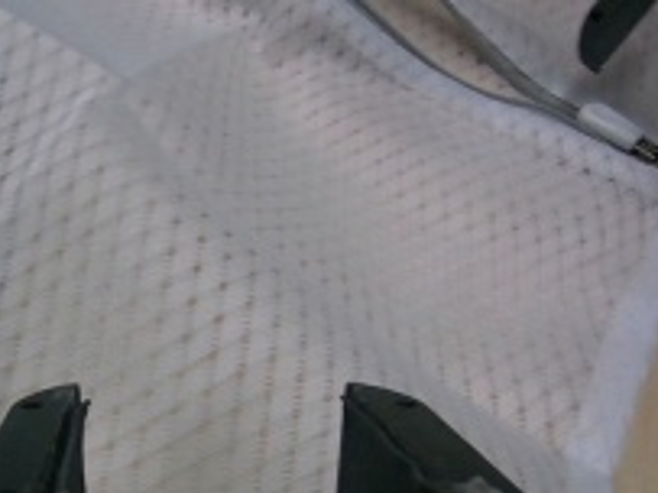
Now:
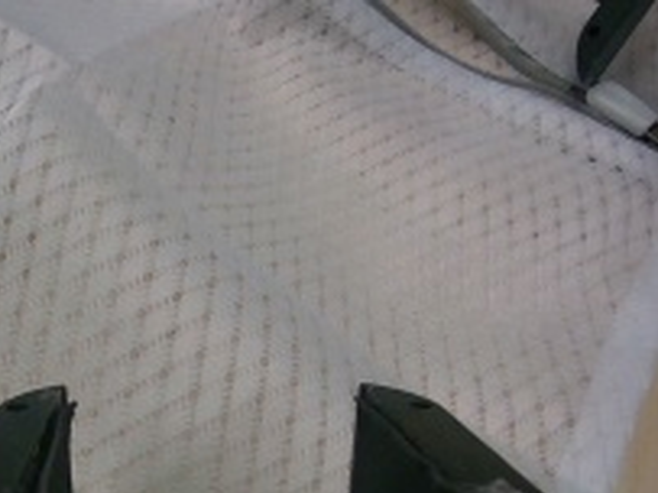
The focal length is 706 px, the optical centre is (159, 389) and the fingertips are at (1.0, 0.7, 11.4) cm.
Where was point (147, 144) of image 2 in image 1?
[187, 152]
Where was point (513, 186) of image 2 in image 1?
[516, 195]
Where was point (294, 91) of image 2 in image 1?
[314, 108]
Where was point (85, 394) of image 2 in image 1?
[141, 375]
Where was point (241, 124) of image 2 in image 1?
[266, 138]
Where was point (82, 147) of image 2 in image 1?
[131, 153]
